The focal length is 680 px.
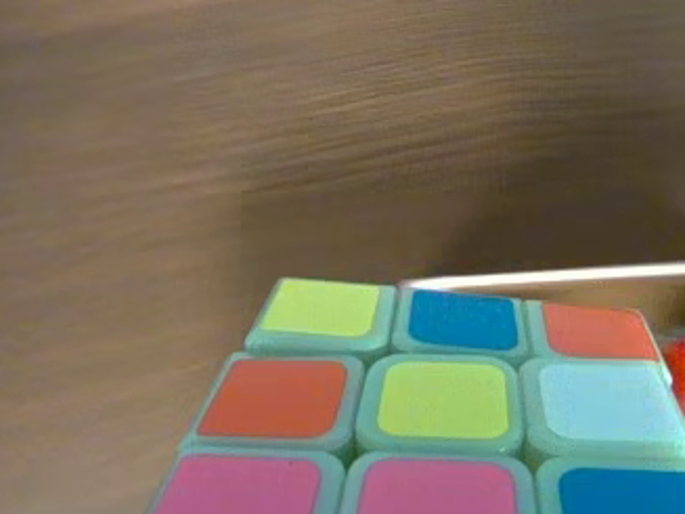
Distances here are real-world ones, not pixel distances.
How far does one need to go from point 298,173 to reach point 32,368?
0.518ft

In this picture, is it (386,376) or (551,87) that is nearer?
(386,376)

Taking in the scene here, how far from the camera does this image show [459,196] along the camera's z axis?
341 mm

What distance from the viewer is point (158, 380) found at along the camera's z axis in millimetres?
342

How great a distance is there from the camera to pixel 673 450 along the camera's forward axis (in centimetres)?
6.8

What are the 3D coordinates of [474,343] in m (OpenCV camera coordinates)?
(0.018, 0.011, 0.088)

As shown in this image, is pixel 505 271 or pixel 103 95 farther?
pixel 103 95

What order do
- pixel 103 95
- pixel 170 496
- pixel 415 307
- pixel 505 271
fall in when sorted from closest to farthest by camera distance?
pixel 170 496 → pixel 415 307 → pixel 505 271 → pixel 103 95

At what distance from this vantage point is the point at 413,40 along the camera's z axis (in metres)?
0.351

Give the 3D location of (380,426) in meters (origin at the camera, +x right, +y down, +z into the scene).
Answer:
(0.004, 0.019, 0.074)

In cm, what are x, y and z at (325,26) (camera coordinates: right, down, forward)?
(-0.7, -11.5, 35.5)

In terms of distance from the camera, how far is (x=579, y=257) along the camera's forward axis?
333 mm

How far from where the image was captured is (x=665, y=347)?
11.80 inches

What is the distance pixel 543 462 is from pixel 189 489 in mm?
36

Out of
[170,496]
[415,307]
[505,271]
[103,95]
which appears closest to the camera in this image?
[170,496]

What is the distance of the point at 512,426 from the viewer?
7.3 centimetres

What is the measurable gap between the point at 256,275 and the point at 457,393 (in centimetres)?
27.1

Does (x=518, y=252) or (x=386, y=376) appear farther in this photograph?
(x=518, y=252)

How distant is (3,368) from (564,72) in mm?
312

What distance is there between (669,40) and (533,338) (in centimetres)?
31.7

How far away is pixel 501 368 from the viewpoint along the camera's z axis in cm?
8.2

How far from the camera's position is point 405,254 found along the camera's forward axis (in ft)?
1.115

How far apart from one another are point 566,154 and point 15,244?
0.274 metres
